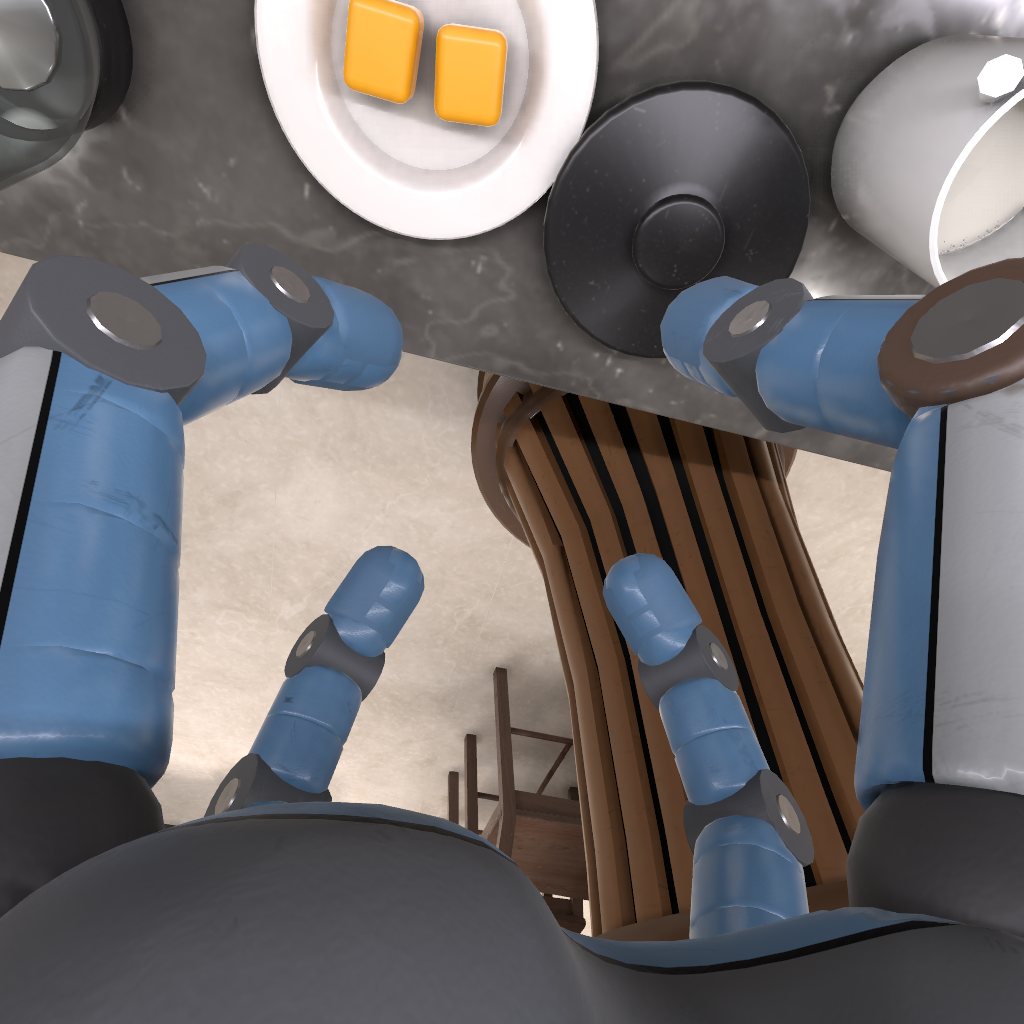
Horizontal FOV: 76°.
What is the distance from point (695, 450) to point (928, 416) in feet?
3.05

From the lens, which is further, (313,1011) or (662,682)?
(662,682)

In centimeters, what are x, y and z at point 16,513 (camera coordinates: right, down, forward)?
(-4.6, 0.0, 6.1)

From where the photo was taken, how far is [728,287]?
5.08 inches

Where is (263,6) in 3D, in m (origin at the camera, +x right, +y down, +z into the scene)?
(-0.120, -0.243, 0.316)

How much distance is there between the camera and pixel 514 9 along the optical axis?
32.3cm

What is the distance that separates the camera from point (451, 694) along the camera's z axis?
209.9cm

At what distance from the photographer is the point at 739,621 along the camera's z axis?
815mm

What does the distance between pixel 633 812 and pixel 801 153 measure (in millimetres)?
650

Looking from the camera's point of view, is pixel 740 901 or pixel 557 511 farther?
pixel 557 511

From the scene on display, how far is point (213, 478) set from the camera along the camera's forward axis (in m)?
1.59

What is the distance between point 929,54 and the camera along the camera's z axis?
301mm

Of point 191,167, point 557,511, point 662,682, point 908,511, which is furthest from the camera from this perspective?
point 557,511

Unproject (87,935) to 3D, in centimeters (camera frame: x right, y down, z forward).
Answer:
(-1.9, 1.9, 2.9)

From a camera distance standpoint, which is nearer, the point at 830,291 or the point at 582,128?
the point at 582,128

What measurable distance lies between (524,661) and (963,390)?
77.69 inches

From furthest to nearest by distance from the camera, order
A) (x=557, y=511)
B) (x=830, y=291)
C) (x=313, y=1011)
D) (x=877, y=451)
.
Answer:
1. (x=557, y=511)
2. (x=877, y=451)
3. (x=830, y=291)
4. (x=313, y=1011)

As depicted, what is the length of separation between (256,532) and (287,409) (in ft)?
1.29

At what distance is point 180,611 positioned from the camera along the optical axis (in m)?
1.89

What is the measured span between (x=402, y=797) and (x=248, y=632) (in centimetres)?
98.8

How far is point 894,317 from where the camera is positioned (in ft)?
0.29

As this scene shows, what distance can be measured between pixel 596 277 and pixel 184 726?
2.36m

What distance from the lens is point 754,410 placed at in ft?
0.40
